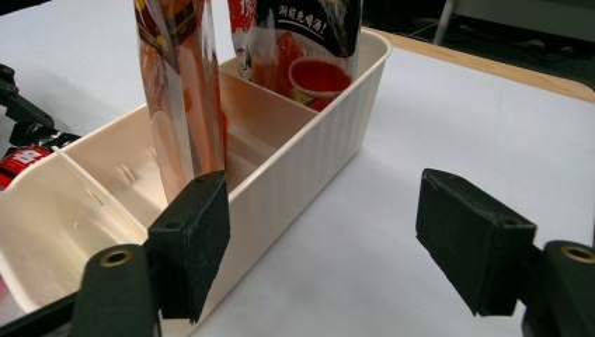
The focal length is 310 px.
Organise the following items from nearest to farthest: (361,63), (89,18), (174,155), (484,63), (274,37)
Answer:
(174,155) < (274,37) < (361,63) < (484,63) < (89,18)

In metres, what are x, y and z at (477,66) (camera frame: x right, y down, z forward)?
(0.231, -0.130, 0.386)

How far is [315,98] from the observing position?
0.661 ft

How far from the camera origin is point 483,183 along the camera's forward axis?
0.24m

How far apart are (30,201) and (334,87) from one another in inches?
7.84

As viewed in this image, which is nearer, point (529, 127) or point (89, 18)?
point (529, 127)

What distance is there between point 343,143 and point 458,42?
1.91m

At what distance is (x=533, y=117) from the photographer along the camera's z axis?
0.30 m

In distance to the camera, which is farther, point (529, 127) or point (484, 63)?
point (484, 63)

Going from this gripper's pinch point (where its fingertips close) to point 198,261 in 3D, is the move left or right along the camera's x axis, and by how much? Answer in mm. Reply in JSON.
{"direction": "left", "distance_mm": 32}

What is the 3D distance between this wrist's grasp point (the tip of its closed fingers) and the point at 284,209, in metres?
0.08

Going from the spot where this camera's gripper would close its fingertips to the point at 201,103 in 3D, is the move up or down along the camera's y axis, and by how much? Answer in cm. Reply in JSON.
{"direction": "up", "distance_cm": 2.9}

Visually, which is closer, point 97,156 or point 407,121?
point 97,156

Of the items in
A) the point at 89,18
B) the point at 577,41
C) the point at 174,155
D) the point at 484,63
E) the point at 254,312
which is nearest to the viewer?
the point at 174,155

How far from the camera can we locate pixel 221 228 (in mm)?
86

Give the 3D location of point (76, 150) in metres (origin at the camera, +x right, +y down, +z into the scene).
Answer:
(-0.146, -0.012, 0.201)

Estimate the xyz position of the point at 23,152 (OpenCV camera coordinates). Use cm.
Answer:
(-22.9, -1.3, 25.3)

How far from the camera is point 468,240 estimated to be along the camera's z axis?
0.07 metres

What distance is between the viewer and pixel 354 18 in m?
0.16

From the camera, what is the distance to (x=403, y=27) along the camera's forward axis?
1.87 meters

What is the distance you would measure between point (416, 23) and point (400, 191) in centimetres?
202.7

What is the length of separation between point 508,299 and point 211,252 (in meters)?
0.07

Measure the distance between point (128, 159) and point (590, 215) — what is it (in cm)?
34.9

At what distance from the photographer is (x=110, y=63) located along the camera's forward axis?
1.231 feet

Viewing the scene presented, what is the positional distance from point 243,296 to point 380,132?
185 millimetres

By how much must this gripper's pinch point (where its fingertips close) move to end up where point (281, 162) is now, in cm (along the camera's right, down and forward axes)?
(-1.6, -1.0, 3.3)

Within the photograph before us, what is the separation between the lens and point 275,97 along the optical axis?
0.22 m
